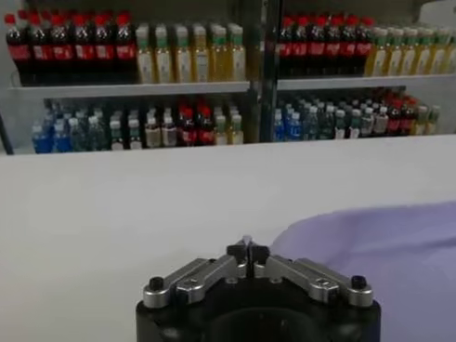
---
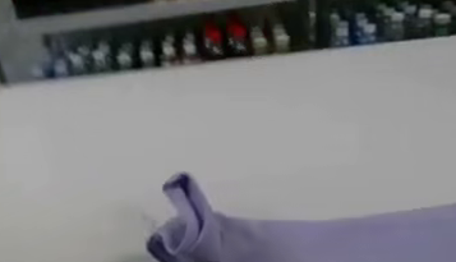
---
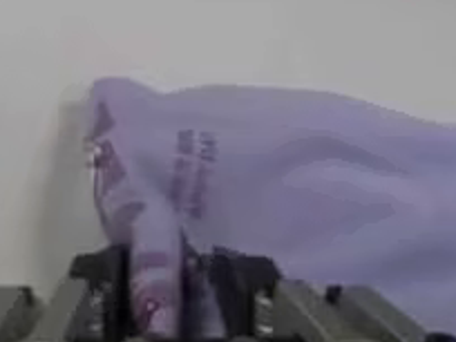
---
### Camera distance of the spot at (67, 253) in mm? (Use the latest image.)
It's 245 mm away.

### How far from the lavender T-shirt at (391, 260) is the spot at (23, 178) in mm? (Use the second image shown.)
301 mm or so.

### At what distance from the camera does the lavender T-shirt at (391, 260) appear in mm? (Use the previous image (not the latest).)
About 260 mm from the camera.

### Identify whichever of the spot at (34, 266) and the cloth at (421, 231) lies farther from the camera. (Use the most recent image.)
My answer is the cloth at (421, 231).

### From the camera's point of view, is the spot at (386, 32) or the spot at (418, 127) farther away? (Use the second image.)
The spot at (386, 32) is further away.

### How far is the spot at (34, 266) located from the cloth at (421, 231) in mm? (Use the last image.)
My estimate is 138 mm.

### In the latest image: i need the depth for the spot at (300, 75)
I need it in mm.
Depth: 378 mm.

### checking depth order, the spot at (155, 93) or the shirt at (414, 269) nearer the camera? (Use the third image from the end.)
The shirt at (414, 269) is the nearer one.

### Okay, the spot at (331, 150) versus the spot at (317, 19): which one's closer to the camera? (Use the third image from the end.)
I'd say the spot at (331, 150).

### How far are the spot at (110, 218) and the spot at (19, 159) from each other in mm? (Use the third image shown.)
Approximately 43 mm.

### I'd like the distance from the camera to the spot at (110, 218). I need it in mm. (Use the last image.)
Roughly 260 mm from the viewpoint.

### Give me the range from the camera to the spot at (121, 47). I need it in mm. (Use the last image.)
Roughly 354 mm.

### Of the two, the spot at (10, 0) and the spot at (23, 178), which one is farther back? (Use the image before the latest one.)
The spot at (10, 0), it's more distant.

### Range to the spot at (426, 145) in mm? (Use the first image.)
About 510 mm from the camera.

